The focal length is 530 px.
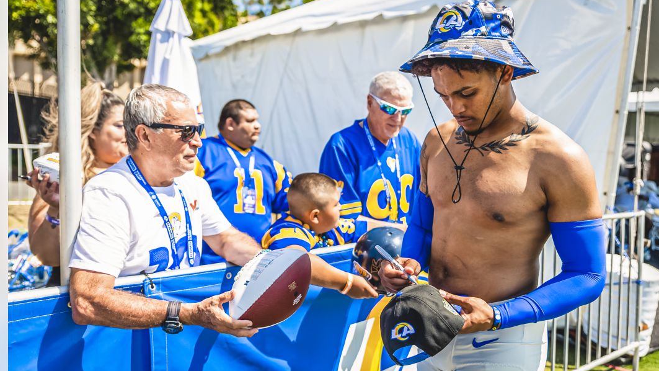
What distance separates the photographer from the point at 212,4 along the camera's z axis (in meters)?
16.2

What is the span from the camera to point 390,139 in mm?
4286

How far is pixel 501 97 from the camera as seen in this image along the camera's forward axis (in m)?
1.92

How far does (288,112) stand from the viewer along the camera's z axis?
8342 mm

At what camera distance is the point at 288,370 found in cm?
277

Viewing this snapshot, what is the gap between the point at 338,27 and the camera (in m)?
7.08

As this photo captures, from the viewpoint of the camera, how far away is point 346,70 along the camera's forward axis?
280 inches

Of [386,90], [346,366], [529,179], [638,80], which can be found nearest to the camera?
[529,179]

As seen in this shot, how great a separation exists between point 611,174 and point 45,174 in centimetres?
471

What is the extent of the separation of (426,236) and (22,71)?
2069 centimetres

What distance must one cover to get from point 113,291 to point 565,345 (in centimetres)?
354

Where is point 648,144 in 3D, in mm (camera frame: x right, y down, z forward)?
(8459, -1091, 13815)

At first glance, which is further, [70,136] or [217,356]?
[217,356]

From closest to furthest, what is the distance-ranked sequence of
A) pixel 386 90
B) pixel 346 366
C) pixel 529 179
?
pixel 529 179 → pixel 346 366 → pixel 386 90

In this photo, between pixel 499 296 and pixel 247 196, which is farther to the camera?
pixel 247 196

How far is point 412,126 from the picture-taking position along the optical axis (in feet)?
20.7

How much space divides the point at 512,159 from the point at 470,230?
0.99 feet

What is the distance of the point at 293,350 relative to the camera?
2782 millimetres

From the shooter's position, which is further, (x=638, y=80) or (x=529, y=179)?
(x=638, y=80)

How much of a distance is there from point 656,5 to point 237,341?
26.2 ft

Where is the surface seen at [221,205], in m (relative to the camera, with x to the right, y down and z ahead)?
(-0.86, 0.16, 4.26)

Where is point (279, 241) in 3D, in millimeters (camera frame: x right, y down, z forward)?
(-264, 301, 2829)

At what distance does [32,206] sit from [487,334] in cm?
282
